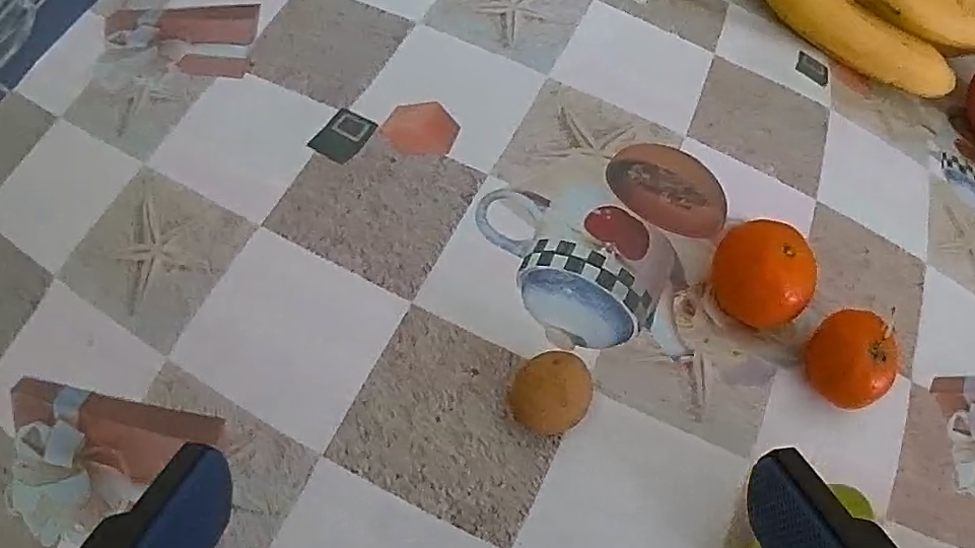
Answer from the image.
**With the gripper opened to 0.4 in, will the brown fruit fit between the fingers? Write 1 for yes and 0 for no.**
0

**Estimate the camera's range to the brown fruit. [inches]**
7.2

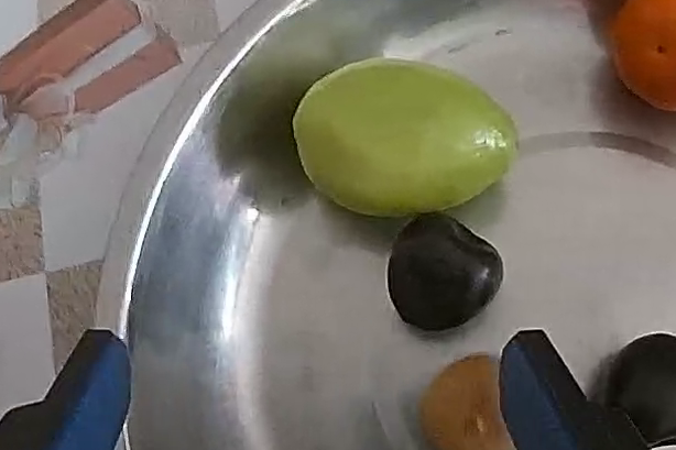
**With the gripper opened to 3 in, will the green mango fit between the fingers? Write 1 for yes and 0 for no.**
1

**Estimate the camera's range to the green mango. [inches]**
6.0

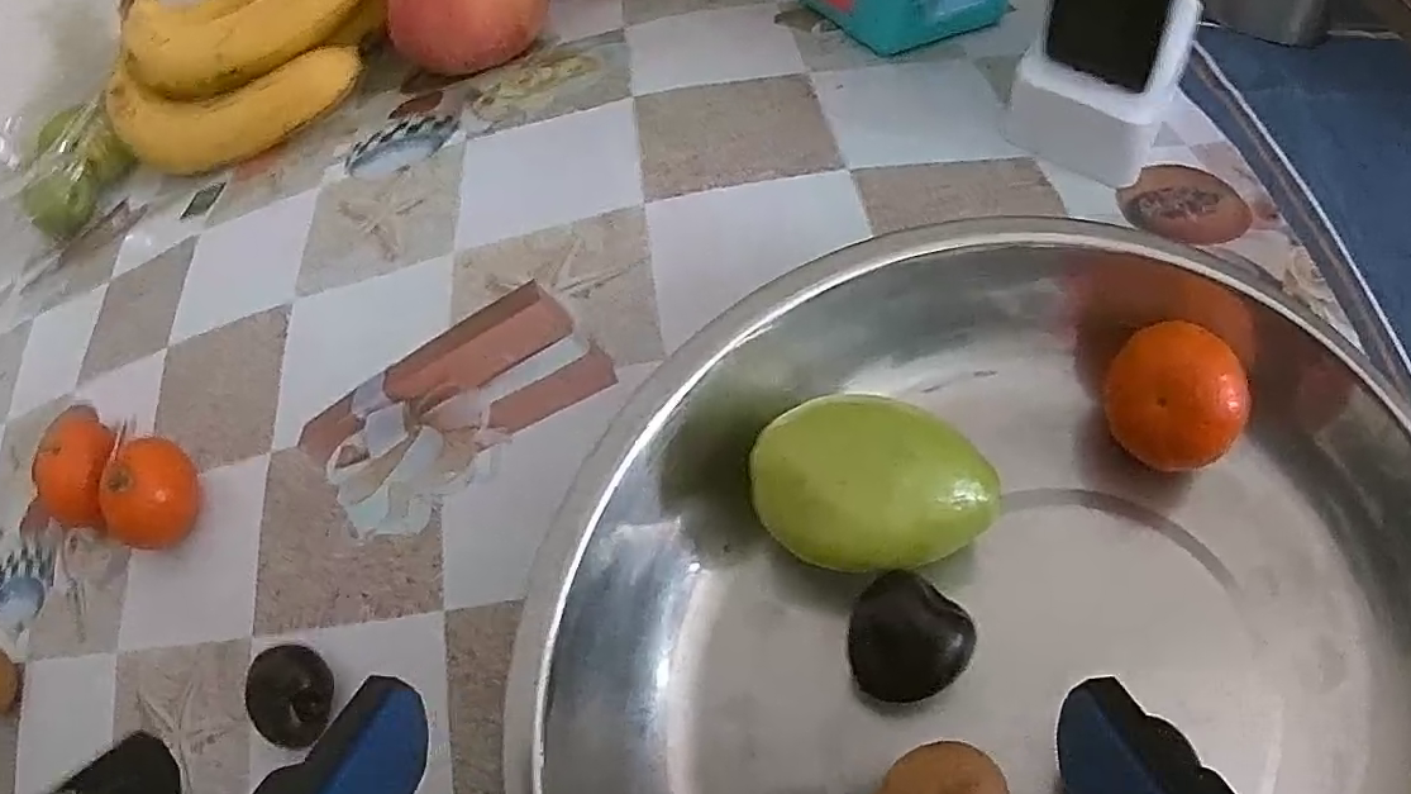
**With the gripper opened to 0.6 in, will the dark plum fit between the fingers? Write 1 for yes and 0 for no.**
0

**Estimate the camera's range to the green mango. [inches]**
6.1

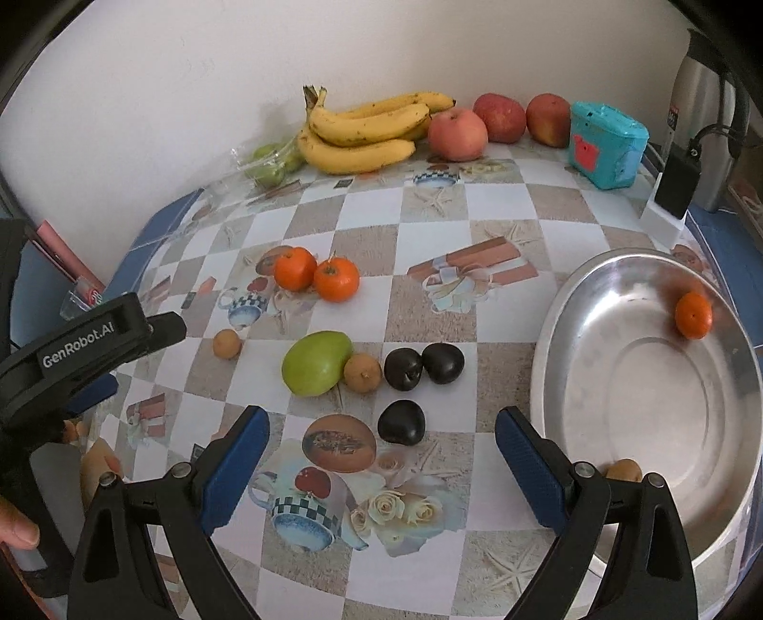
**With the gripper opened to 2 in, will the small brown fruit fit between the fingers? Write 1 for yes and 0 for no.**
1

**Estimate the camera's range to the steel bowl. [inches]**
5.5

